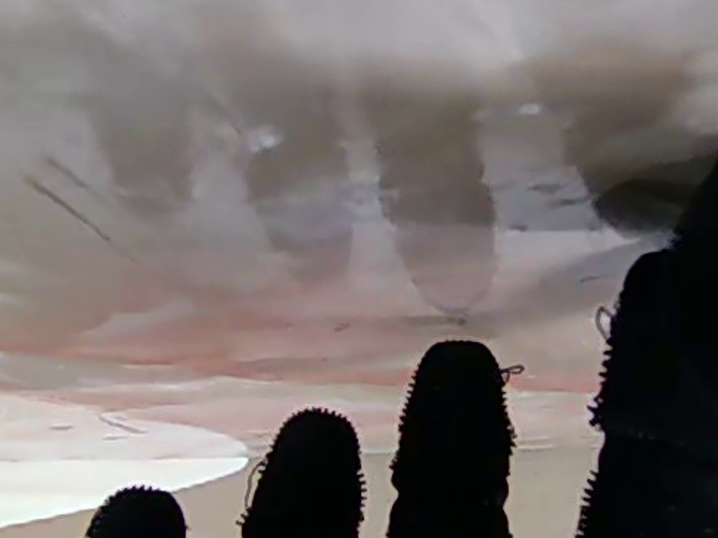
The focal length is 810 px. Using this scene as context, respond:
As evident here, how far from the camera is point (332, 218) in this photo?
0.11m

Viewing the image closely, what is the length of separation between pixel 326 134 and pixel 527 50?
2.4 centimetres

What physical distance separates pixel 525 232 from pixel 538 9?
0.163 feet

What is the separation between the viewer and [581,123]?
0.283 ft

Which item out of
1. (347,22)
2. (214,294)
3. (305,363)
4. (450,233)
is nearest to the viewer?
(347,22)

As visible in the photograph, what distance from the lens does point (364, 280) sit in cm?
13.3

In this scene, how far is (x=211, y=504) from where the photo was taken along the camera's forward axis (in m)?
0.32

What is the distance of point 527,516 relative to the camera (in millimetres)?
331

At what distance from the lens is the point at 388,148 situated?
0.301ft

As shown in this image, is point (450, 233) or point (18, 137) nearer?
point (18, 137)

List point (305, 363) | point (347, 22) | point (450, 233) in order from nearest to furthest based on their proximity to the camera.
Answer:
point (347, 22), point (450, 233), point (305, 363)

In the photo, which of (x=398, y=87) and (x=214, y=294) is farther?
(x=214, y=294)

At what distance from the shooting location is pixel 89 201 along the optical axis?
0.337 feet

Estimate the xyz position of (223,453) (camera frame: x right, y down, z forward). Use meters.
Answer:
(-0.052, 0.072, 0.312)

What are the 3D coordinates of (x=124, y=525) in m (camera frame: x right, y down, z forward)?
(-0.039, 0.043, 0.133)

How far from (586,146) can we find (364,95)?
2.7 cm

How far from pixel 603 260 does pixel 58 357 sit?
4.40 inches

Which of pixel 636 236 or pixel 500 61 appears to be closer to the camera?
pixel 500 61

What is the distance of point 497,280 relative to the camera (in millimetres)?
135

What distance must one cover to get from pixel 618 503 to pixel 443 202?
51 millimetres

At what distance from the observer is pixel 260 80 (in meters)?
0.08

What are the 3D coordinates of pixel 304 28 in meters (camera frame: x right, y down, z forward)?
(-0.004, -0.020, 0.071)

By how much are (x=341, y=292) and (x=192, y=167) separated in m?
0.05
